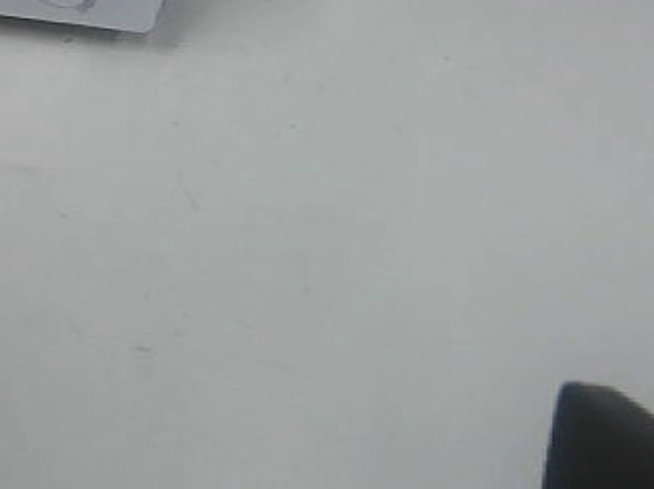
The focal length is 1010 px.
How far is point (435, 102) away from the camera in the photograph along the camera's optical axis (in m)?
0.521

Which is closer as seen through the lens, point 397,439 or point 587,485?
point 587,485

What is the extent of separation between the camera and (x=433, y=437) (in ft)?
1.318

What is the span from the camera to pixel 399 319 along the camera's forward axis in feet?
1.424

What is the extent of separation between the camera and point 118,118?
0.494 metres

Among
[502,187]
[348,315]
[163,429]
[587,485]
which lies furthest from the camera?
[502,187]

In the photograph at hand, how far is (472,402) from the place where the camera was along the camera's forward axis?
16.26 inches

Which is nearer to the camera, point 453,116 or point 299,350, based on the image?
point 299,350

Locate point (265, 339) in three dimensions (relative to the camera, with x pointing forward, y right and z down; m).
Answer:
(0.421, -0.026, 0.040)

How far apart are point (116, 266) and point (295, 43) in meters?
0.174

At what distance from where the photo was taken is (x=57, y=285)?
42.9 cm

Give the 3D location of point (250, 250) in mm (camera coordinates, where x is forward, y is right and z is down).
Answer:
(449, -34, 3)

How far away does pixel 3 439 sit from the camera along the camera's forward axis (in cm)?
38.3

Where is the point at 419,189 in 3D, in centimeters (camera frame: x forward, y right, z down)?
(48.2, 4.3, -2.6)

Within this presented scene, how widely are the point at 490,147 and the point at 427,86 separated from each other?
50mm

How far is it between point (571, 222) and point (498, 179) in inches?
1.54

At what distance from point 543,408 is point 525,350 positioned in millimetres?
27

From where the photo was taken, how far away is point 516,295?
1.472 ft

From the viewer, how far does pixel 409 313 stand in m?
0.436

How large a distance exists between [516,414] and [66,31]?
30.6cm

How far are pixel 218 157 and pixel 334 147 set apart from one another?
0.057m

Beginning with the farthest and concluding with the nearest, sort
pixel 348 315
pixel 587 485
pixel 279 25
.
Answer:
pixel 279 25
pixel 348 315
pixel 587 485

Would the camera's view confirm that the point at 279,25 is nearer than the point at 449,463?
No
